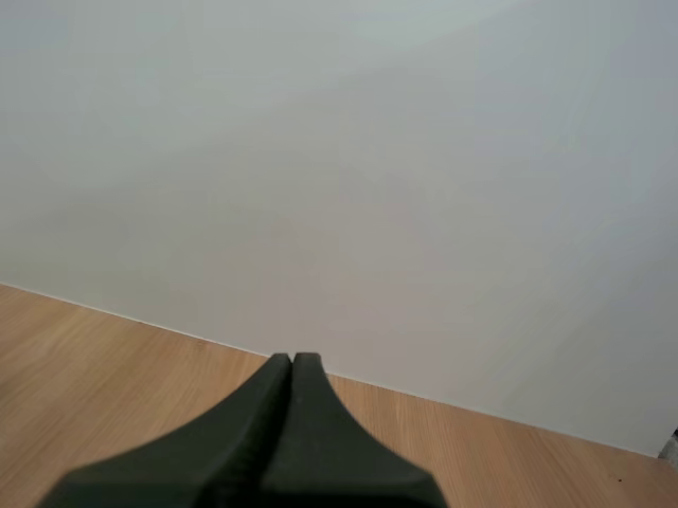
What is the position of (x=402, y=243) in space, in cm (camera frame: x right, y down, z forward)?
(5.8, -1.4, 39.6)

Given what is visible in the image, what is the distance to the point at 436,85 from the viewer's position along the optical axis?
345 mm

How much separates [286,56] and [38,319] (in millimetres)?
340

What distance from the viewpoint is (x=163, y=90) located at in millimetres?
356

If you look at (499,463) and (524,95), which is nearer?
(524,95)

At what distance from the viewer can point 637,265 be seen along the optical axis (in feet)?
1.302

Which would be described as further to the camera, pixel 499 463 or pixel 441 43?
pixel 499 463

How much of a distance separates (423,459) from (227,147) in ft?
1.088

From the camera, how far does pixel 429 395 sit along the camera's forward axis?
0.454 metres

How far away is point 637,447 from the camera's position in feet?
1.543

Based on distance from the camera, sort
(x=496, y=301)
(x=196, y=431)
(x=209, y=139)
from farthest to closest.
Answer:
(x=496, y=301)
(x=209, y=139)
(x=196, y=431)

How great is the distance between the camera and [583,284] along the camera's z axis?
1.329ft

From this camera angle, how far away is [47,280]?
0.425 metres

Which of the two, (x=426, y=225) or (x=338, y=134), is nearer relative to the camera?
(x=338, y=134)

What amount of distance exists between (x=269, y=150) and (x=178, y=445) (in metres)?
0.336

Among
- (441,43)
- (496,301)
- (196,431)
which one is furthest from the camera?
(496,301)

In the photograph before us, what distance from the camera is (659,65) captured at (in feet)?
1.097

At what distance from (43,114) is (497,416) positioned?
0.549 m

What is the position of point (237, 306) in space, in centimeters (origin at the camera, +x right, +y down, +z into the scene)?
(-10.8, 5.0, 42.6)

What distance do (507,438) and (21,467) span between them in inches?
16.44

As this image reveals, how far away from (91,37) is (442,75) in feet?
0.975

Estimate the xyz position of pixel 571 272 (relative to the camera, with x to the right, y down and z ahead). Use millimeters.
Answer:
(226, 14, 401)

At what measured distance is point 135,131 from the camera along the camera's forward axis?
0.369 metres
